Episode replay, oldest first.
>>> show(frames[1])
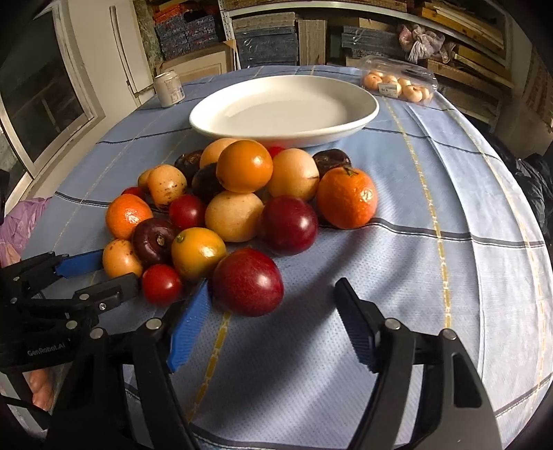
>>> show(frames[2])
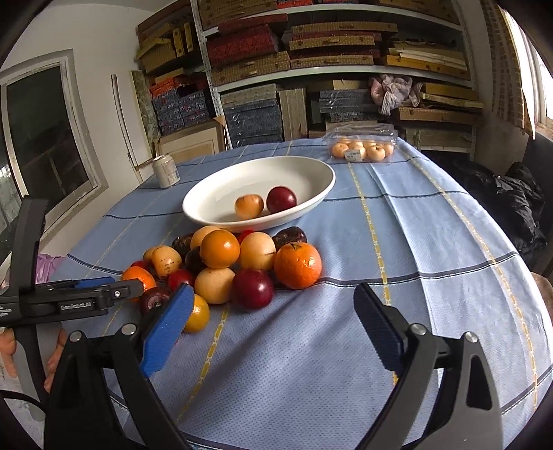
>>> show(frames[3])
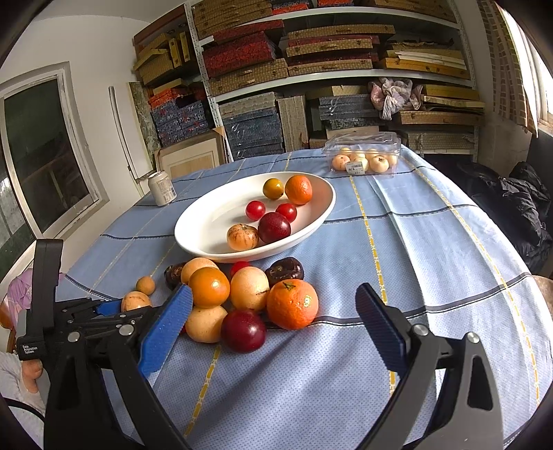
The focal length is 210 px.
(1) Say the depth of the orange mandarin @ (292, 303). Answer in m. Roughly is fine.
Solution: 0.17m
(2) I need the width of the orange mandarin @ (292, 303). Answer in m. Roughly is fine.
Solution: 0.05m
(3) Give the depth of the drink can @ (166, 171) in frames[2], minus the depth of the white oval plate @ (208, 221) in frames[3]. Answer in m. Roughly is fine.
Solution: 0.15m
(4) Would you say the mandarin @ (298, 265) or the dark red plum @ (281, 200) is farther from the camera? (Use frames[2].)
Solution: the dark red plum
